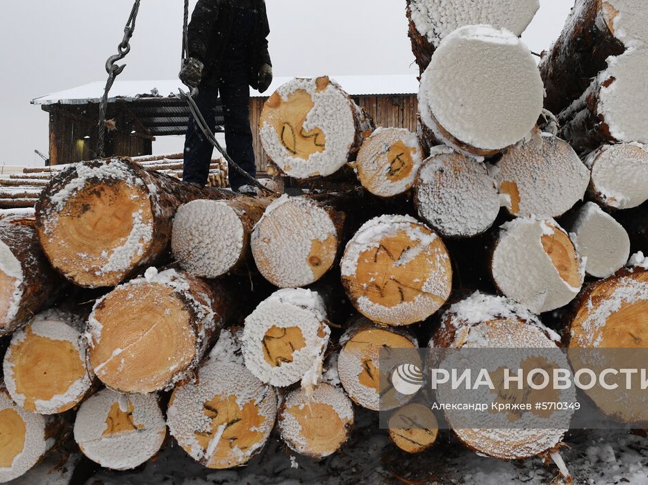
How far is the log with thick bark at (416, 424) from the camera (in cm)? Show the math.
Edge pixels: (413, 402), (413, 453)
Real size ≈ 19.4 cm
Apparent size = 453 − 402 = 51 px
Focal length ≈ 470 px
Distance = focal length × real size ÷ apparent size = 470 × 19.4 ÷ 51 = 178.8 cm
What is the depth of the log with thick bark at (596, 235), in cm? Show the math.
Edge pixels: (585, 203), (614, 272)
Real size ≈ 27.8 cm
Apparent size = √((614 − 585)² + (272 − 203)²) = 75 px
Distance = focal length × real size ÷ apparent size = 470 × 27.8 ÷ 75 = 174.2 cm
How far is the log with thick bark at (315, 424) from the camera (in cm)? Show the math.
Edge pixels: (277, 420), (353, 420)
Real size ≈ 28.7 cm
Apparent size = 353 − 277 = 76 px
Distance = focal length × real size ÷ apparent size = 470 × 28.7 ÷ 76 = 177.5 cm
